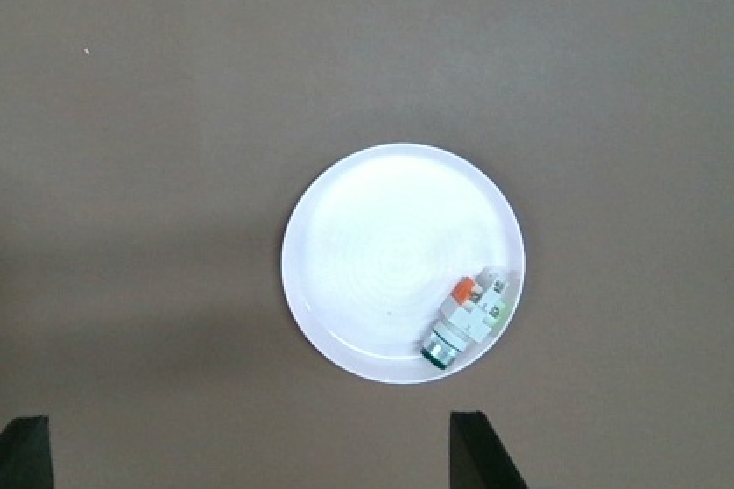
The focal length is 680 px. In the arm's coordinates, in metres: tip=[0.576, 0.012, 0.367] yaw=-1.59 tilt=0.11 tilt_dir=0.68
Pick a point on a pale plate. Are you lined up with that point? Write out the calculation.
Pale plate: pixel (398, 221)
Spot straight below the gripper: (308, 239)
Offset right in the image ~ 0.070 m
Offset up in the image ~ 0.013 m
Image right, in the arm's axes = (cos(yaw), sin(yaw)) = (cos(-1.59), sin(-1.59)) = (-0.019, -1.000)
Image up, in the arm's axes = (-sin(yaw), cos(yaw)) = (1.000, -0.019)
Move = offset right * image right + offset up * image up = 0.070 * (-0.019, -1.000) + 0.013 * (1.000, -0.019) = (0.012, -0.070) m
New position = tip + move = (0.576, 0.012) + (0.012, -0.070) = (0.588, -0.058) m
Distance to move = sqrt(0.012**2 + (-0.070)**2) = 0.071 m
Lined up (within 0.02 m)? 0.071 >= 0.02, so no
